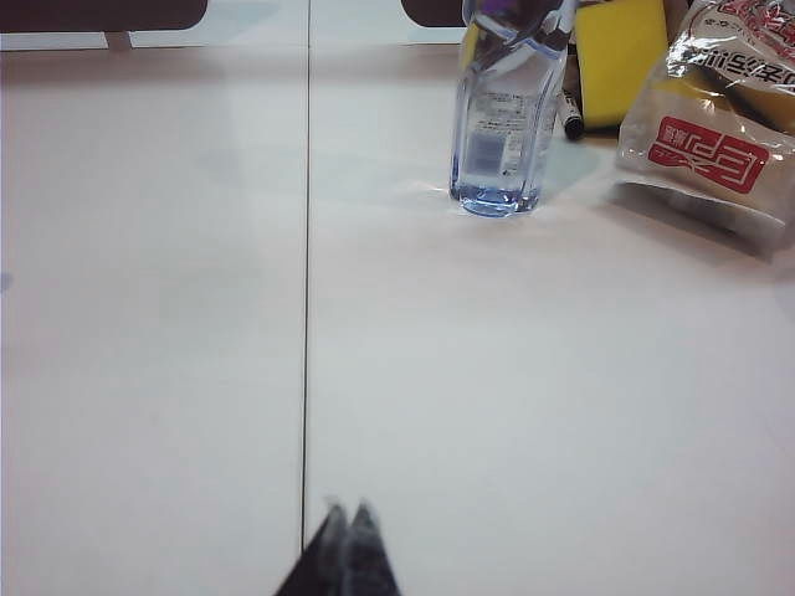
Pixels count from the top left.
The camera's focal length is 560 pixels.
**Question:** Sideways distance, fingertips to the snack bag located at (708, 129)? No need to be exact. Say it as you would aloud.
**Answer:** Right: seventeen centimetres

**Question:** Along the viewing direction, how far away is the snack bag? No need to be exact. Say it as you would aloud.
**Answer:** Thirty-two centimetres

